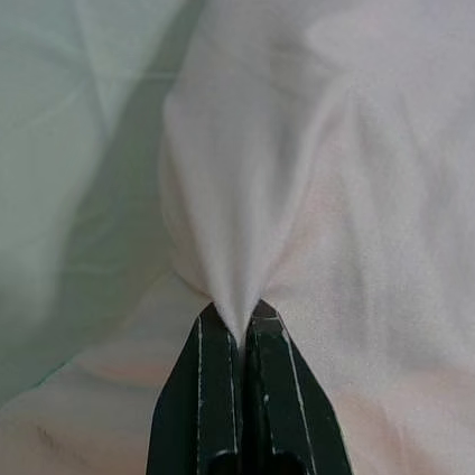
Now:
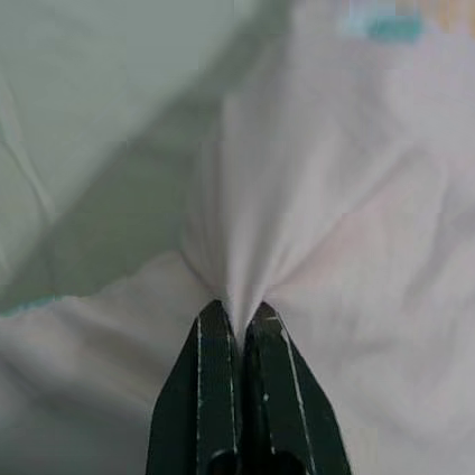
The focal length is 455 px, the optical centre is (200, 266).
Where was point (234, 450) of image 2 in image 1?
on the gripper
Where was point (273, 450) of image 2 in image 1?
on the gripper
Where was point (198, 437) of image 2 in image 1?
on the gripper
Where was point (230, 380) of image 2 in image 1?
on the gripper
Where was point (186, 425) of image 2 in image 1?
on the gripper
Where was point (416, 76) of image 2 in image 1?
out of view
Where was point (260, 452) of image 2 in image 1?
on the gripper
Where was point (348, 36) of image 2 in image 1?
out of view
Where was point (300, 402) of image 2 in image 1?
on the gripper
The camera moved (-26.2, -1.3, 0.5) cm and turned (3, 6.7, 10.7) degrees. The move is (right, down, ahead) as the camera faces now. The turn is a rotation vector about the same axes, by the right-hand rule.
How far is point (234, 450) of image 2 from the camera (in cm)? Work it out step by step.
In image 1: it moves with the camera, so can't triangulate
Estimated depth ≈ 6.6 cm
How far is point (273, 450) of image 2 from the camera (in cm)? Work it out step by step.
In image 1: it moves with the camera, so can't triangulate
Estimated depth ≈ 6.6 cm
